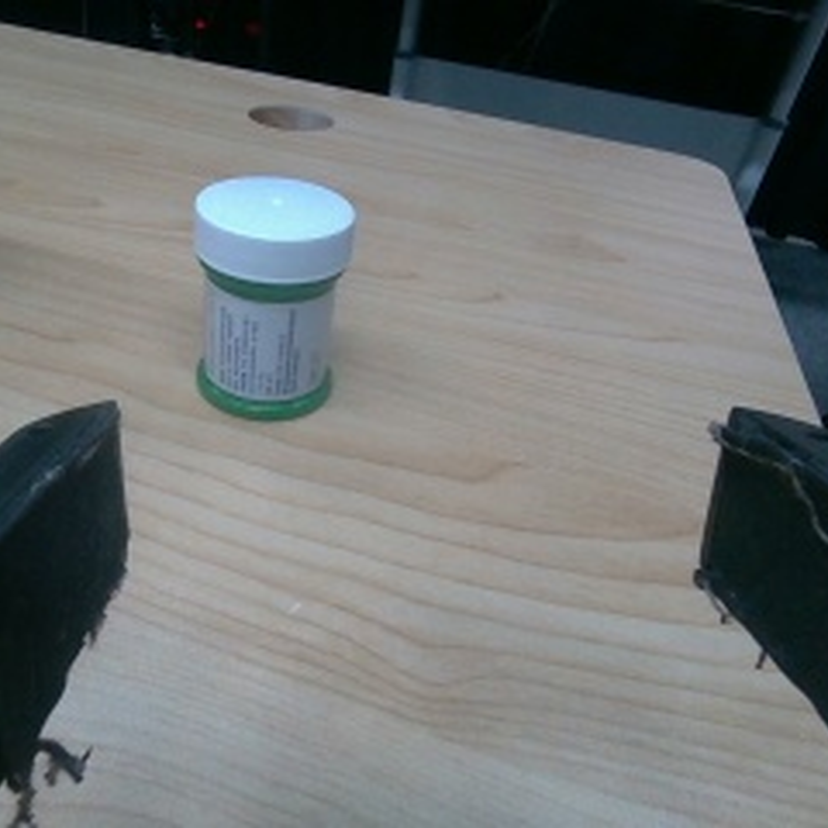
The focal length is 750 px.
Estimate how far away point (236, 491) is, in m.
0.18
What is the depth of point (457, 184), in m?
0.38
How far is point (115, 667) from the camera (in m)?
0.14
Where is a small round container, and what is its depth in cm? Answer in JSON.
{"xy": [274, 222], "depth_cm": 18.2}
